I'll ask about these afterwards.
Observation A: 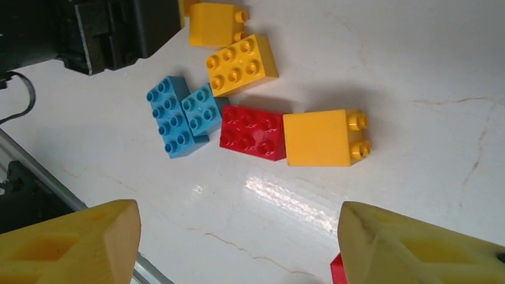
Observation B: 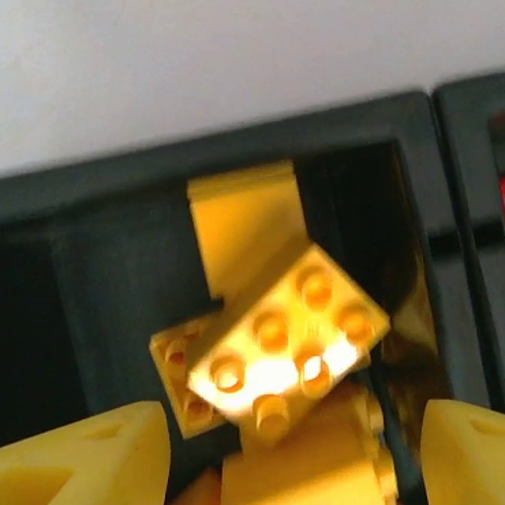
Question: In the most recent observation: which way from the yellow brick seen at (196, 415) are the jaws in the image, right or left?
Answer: Right

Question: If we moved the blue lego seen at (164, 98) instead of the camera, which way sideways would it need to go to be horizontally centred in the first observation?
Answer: Right

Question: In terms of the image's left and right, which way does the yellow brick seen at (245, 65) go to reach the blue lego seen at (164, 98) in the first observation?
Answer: Left

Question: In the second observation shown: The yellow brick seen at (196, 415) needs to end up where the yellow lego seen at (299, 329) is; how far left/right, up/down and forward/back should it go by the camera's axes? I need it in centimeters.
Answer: Right by 3.0 cm, up by 2.9 cm, back by 1.8 cm

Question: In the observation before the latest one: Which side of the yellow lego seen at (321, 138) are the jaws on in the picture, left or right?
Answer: Left

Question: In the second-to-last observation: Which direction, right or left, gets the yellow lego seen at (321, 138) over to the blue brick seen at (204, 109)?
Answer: Left

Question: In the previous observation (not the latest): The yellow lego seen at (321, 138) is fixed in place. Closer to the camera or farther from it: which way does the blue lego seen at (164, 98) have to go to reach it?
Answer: Closer

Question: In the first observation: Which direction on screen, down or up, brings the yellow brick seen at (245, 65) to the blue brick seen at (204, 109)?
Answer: Down

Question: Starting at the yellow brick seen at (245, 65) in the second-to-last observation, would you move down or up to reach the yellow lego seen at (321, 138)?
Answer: Down

